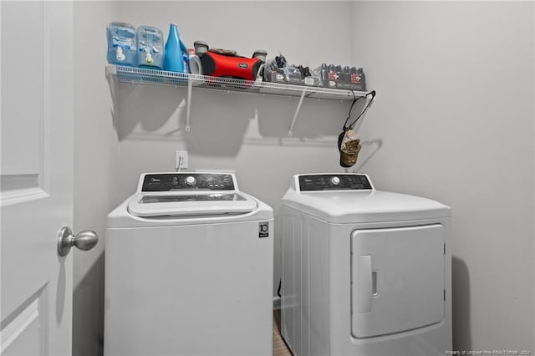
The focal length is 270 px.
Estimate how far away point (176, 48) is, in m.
1.66
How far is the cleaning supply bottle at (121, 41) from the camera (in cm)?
151.7
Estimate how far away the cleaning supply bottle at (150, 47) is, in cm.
159.0
